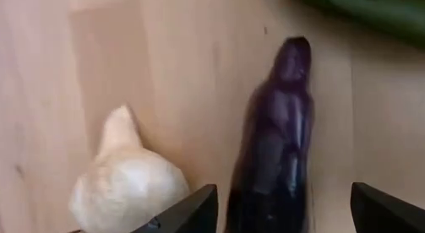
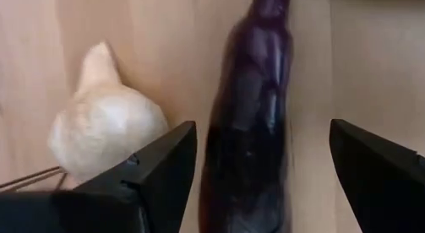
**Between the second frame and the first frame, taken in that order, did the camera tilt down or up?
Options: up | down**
up

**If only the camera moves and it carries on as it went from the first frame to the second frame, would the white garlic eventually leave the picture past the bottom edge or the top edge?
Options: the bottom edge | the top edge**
the top edge

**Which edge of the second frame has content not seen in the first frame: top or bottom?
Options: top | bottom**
bottom

